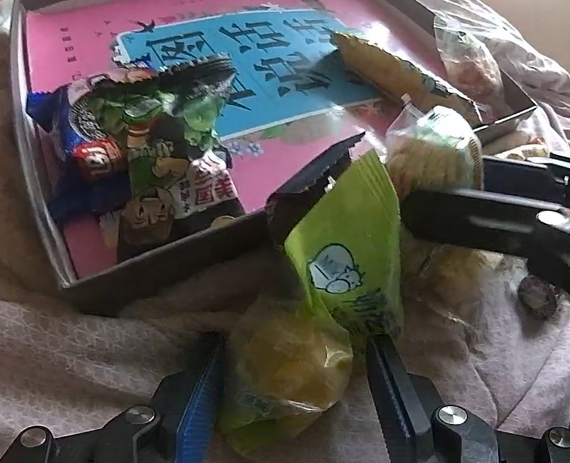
> How far is the spot at pixel <77, 335> from where the picture was taken?
(1) 9 cm
(2) 6 cm
(1) 9 cm
> How far is the spot at pixel <74, 77> from where the picture was taken?
(1) 5 cm
(2) 9 cm
(3) 17 cm
(4) 31 cm
(3) 17 cm
> How far is the spot at pixel <298, 304> from where the picture was taken?
(1) 6 cm
(2) 10 cm
(3) 4 cm
(4) 2 cm
(2) 10 cm
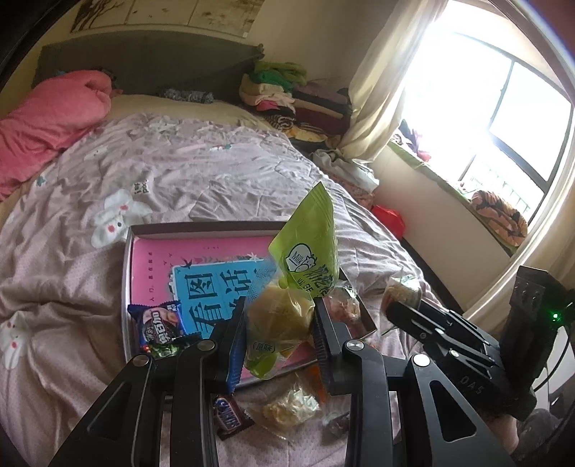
> How far is the spot at pixel <437, 102> from where the picture was taken?
(1) 157 cm
(2) 103 cm
(1) 157 cm
> How far is the spot at pixel <124, 283> from where the picture was taken?
(1) 20 cm
(2) 4 cm
(3) 12 cm
(4) 7 cm
(1) 20 cm
> How far is the spot at pixel <413, 135> from where the picture was taken?
(1) 177 cm
(2) 304 cm
(3) 60 cm
(4) 103 cm
(1) 177 cm
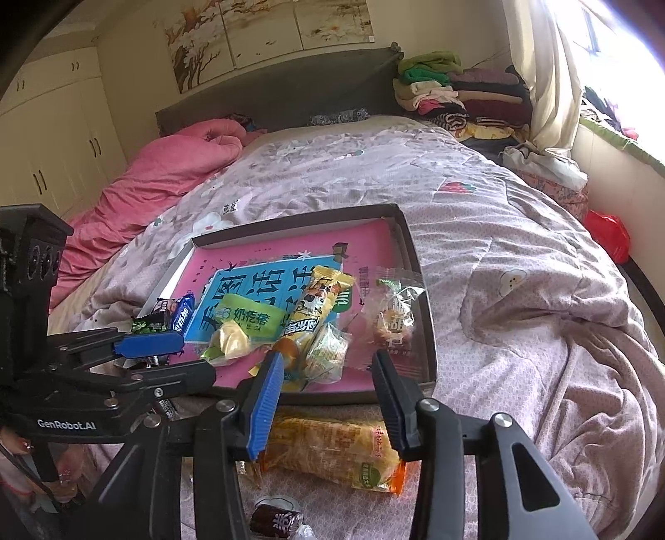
> How far is the spot at pixel <451, 427> from where the picture was taken?
(1) 6 cm
(2) 10 cm
(1) 6 cm
> How far is the spot at pixel <151, 281> from where the picture was taken?
(1) 31 cm
(2) 55 cm
(3) 17 cm
(4) 9 cm
(1) 31 cm
> How far is the spot at pixel <326, 236> from where the picture was taken?
(1) 90 cm
(2) 53 cm
(3) 19 cm
(4) 31 cm
(4) 31 cm
